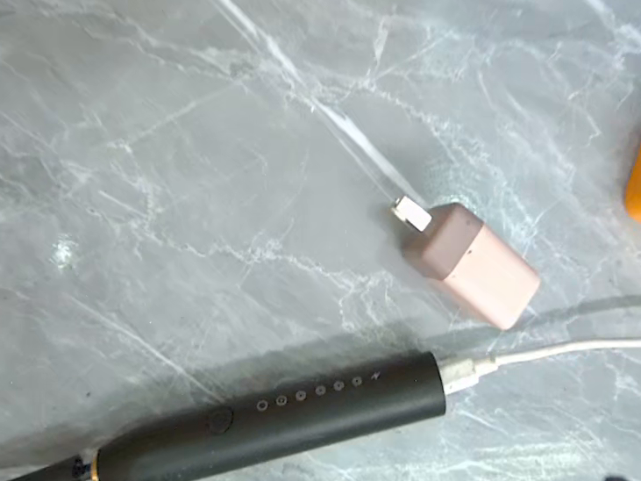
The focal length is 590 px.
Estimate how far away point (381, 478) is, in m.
0.251
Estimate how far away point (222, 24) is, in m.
0.263
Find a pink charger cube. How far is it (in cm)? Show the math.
Position in the image: (473, 266)
Edge pixels: (395, 201), (526, 307)
Size in the image = √((526 - 395)² + (307 - 201)²) = 169 px
Physical size ≈ 6.9 cm
Depth = focal length · physical size / size in the image = 590 · 6.9 / 169 = 24.1 cm
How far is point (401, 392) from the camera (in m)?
0.236
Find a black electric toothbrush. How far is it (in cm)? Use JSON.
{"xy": [281, 420], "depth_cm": 22.8}
